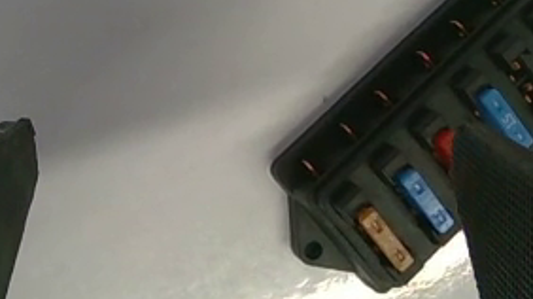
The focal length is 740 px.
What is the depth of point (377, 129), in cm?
21.3
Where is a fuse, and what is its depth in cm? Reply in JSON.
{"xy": [369, 218], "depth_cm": 19.6}
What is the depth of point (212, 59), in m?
0.223
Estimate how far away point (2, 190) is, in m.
0.133
